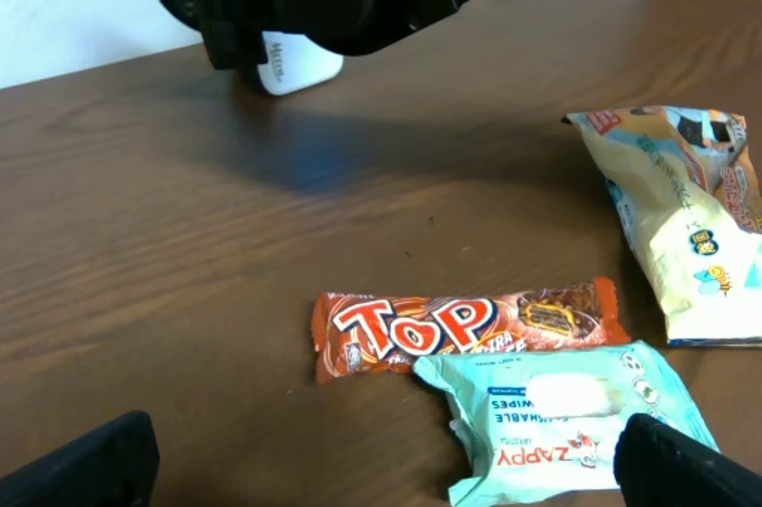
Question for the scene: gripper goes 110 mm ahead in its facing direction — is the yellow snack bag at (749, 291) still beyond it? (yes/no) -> Yes.
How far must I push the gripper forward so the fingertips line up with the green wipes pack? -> 92 mm.
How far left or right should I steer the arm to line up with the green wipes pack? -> 71 mm to the right.
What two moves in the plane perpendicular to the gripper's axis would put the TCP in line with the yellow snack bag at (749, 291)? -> 186 mm to the right and 45 mm down.
